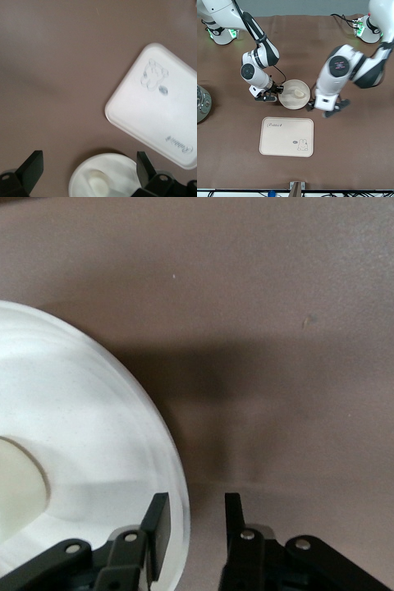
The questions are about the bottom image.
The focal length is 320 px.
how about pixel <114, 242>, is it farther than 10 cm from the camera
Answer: Yes
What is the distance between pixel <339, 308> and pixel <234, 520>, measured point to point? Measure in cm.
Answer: 10 cm
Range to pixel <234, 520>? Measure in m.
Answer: 0.13 m
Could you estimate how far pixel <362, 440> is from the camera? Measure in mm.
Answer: 135 mm
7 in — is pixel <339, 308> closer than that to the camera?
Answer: Yes
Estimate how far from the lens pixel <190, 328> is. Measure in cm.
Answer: 15 cm
